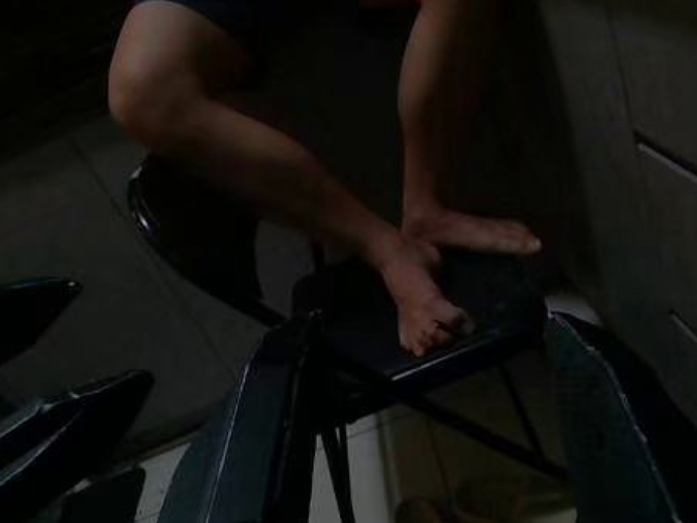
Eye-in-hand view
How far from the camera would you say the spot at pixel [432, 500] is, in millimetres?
Somewhere near 1086 millimetres.
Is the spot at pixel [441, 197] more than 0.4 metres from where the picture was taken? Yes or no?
yes
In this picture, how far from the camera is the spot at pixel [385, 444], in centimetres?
Close to 124.4 centimetres.
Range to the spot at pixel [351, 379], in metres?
I'd say 0.818 metres.
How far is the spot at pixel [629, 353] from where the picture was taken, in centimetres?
9.2 centimetres or so.
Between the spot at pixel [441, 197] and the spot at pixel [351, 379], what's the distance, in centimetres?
Estimated: 32.2 centimetres.
